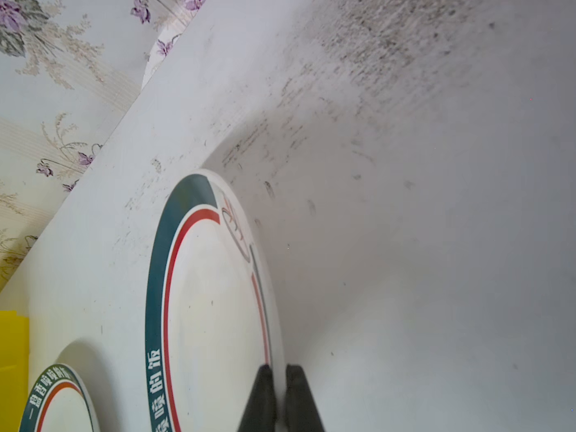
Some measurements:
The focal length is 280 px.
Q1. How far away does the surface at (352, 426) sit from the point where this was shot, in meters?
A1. 0.128 m

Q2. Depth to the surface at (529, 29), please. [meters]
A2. 0.121 m

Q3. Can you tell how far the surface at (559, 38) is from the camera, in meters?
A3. 0.115 m

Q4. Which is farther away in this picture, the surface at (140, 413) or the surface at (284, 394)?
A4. The surface at (140, 413)

